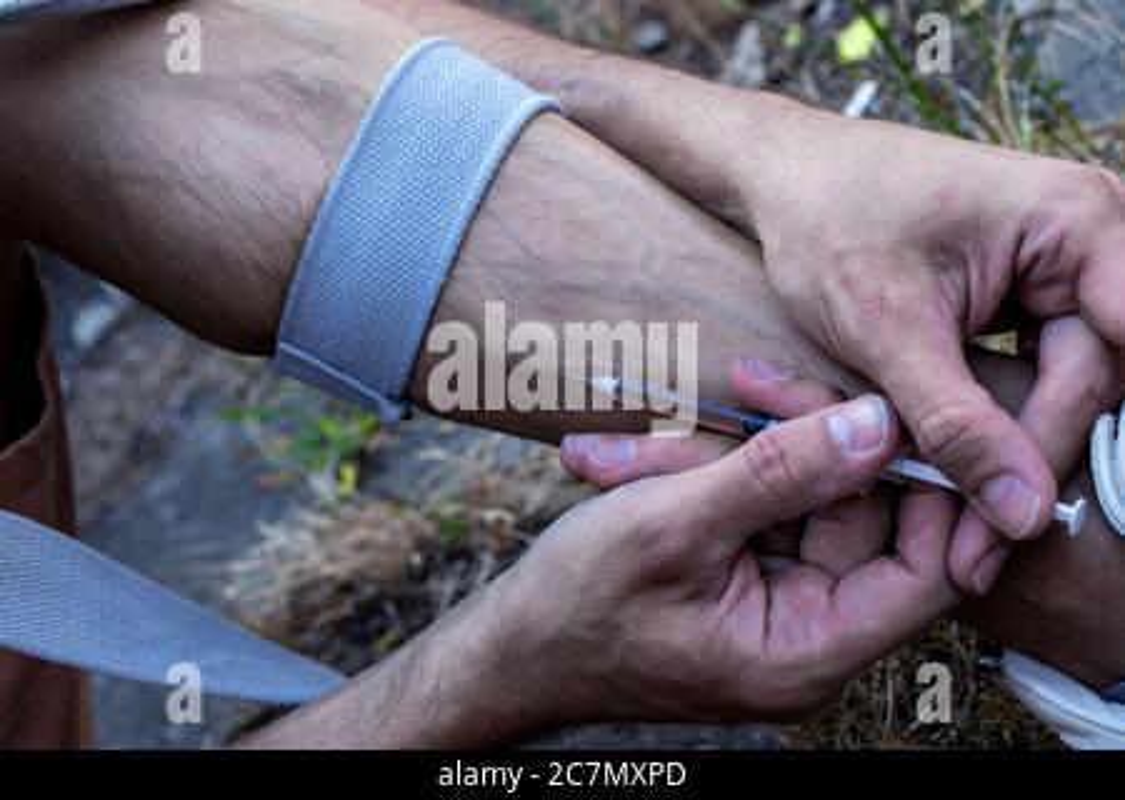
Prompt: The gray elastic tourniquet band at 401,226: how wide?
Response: 3.8cm

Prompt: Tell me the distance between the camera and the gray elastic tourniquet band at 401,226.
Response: 70.2cm

